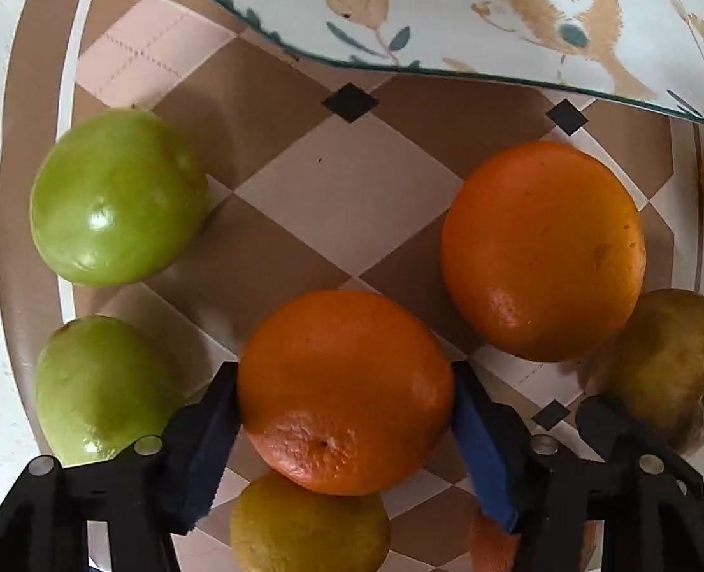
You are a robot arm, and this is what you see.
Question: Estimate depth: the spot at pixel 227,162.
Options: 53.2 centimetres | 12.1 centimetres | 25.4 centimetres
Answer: 12.1 centimetres

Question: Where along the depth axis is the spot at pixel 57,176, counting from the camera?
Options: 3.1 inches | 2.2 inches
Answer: 3.1 inches

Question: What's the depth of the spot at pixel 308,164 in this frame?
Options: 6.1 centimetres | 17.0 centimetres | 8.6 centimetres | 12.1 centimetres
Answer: 12.1 centimetres

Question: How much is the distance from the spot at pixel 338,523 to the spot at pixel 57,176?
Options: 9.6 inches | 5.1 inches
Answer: 5.1 inches

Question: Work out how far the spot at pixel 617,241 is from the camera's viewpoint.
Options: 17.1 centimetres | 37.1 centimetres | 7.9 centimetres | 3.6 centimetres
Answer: 7.9 centimetres

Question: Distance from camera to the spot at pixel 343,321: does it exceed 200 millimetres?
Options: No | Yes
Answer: No

